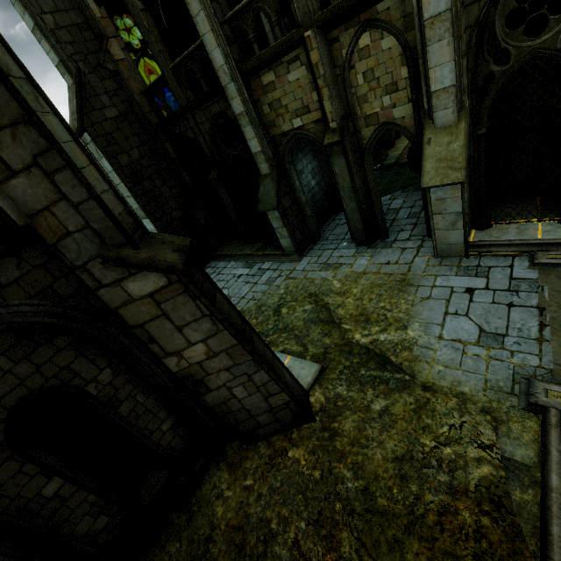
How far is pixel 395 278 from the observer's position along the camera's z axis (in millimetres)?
8516

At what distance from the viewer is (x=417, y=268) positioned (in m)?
8.46

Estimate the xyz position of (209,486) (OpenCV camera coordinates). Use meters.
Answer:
(-1.37, 3.96, 5.40)

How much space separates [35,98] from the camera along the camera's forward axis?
2.84m

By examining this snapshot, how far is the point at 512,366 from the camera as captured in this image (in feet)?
17.5

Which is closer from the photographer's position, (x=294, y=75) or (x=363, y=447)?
(x=363, y=447)

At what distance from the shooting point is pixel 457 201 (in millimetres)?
7176

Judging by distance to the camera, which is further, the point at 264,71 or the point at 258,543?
the point at 264,71

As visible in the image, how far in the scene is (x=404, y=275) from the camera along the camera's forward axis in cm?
846

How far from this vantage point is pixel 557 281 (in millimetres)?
6316

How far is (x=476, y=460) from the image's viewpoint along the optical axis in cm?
434

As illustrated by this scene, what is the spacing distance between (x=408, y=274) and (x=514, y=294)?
99.4 inches

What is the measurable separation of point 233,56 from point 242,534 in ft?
38.8

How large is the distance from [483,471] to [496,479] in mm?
176

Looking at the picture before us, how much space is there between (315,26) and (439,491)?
10086 millimetres

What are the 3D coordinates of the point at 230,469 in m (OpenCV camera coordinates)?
(-0.99, 3.71, 5.51)

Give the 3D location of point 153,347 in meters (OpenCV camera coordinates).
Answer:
(-1.87, 0.99, 4.14)

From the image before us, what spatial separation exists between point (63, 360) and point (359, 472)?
4.88 m

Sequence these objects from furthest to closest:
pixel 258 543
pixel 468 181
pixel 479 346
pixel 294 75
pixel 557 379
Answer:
pixel 294 75
pixel 468 181
pixel 479 346
pixel 557 379
pixel 258 543

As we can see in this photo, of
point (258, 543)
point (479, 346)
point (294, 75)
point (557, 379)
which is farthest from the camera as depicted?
point (294, 75)

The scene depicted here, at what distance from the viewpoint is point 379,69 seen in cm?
716

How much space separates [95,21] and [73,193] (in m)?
12.8

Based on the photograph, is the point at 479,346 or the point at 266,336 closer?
the point at 479,346
